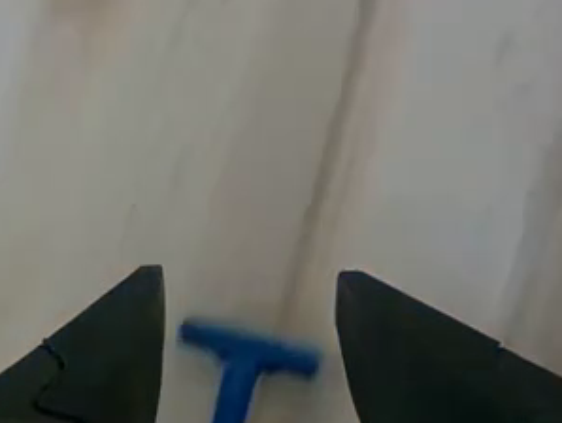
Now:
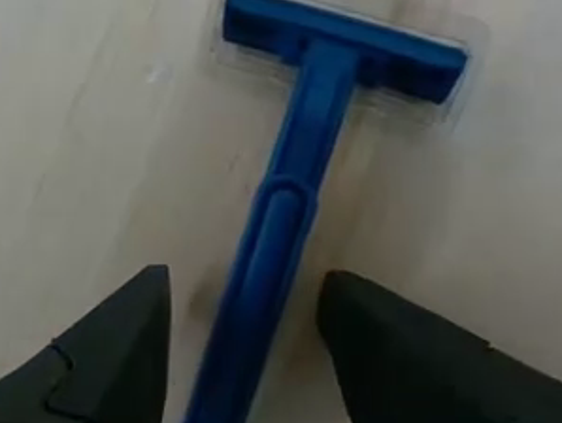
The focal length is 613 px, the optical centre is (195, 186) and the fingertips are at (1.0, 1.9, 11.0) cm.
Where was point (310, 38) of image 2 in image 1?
[229, 349]
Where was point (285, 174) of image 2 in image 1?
out of view
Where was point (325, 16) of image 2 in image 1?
[237, 330]
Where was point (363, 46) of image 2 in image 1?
[259, 352]
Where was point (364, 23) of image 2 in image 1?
[260, 336]
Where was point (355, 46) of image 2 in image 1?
[254, 353]
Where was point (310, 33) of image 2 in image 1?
[229, 343]
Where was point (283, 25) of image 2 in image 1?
[214, 337]
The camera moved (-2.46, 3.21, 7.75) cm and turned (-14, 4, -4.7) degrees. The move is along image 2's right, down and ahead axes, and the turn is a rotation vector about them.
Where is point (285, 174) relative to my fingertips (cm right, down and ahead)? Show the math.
In image 1: out of view, so can't triangulate
Depth ≈ 9.9 cm
Right of the camera = (x − centre x) × depth ÷ focal length = (285 − 195) × 9.9 ÷ 613 = 1.5 cm
Down from the camera = (y − centre y) × depth ÷ focal length = (174 − 186) × 9.9 ÷ 613 = -0.2 cm
Offset = (right, down, depth) − fingertips = (1.5, -0.2, 9.9) − (1.0, 1.9, 11.0) = (0.5, -2.1, -1.1) cm
Between the fingers? no
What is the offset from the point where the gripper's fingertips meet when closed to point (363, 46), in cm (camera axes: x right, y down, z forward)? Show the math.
In image 1: (259, 352)
Lens distortion: small
With the camera's turn undone = (259, 352) rotated by (14, -4, 4.7) degrees = (207, 201)
Disparity in x = 207 − 363 = -156 px
Pixels from centre = 207 − 195 = 12 px
Depth = (focal length × move right − pixels from centre × move ahead) ÷ disparity = (613 × (-2.46) − 12 × 7.75) ÷ (-156) = (-1507.98 − 93) ÷ (-156) = -1600.98 ÷ (-156) = 10.3 cm
Right of the camera = (x − centre x) × depth ÷ focal length = (363 − 195) × 10.3 ÷ 613 = 2.8 cm
Down from the camera = (y − centre y) × depth ÷ focal length = (46 − 186) × 10.3 ÷ 613 = -2.4 cm
Offset = (right, down, depth) − fingertips = (2.8, -2.4, 10.3) − (1.0, 1.9, 11.0) = (1.8, -4.3, -0.7) cm
Between the fingers? no
